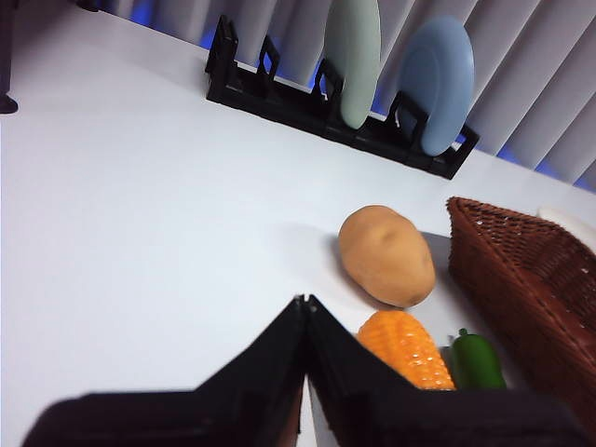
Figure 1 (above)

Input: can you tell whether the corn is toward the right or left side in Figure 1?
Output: Right
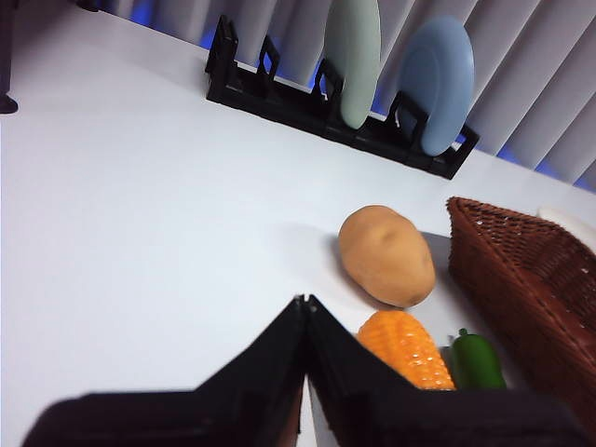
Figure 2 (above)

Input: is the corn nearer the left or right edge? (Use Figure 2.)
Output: Right
